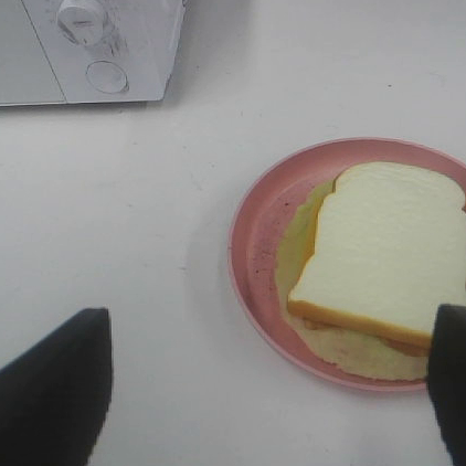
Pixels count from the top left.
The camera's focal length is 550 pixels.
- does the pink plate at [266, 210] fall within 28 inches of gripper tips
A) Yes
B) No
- A
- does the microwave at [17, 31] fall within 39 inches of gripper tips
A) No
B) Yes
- B
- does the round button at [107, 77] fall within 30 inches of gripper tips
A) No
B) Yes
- B
